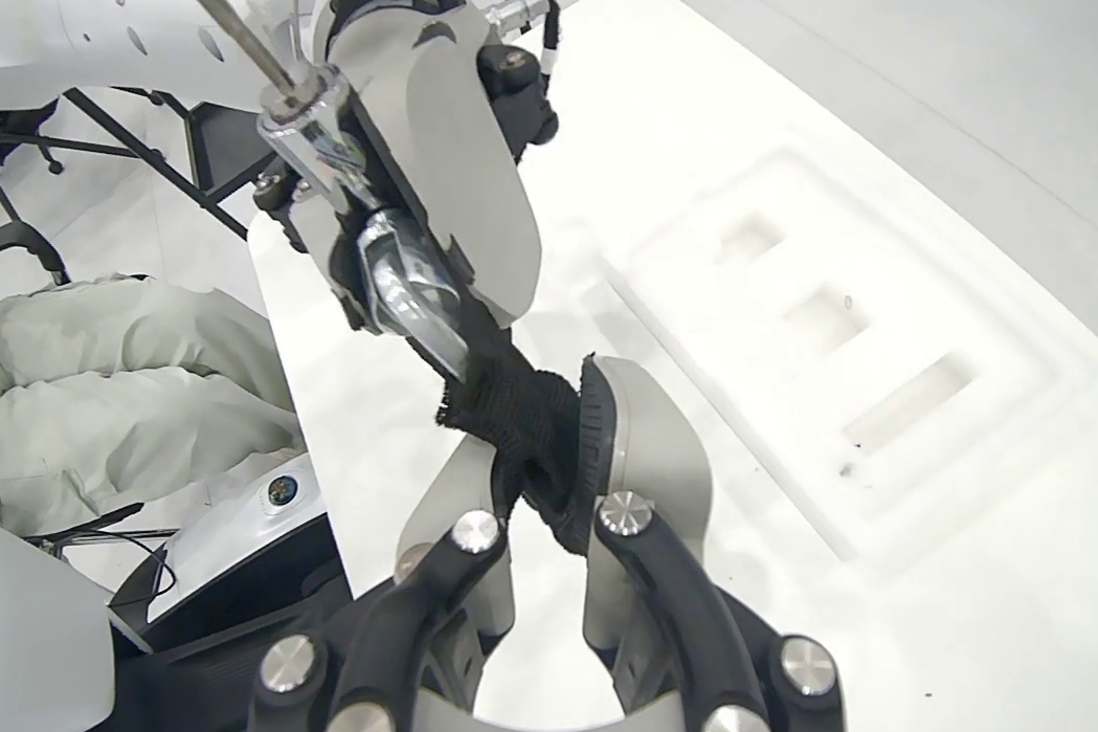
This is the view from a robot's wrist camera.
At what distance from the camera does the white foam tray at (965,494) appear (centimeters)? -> 33.4
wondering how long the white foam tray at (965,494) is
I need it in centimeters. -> 31.2
